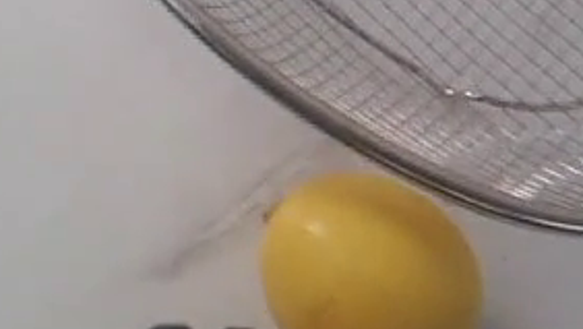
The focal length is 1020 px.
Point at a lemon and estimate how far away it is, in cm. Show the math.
Position in the image: (373, 276)
Opposite edges: (263, 282), (480, 282)
Size in pixels = 480 - 263 = 217 px
True size ≈ 6.0 cm
Depth = focal length * true size / size in pixels = 1020 * 6.0 / 217 = 28.2 cm
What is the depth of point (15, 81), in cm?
34.6
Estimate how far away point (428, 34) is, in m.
0.337
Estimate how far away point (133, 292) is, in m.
0.329
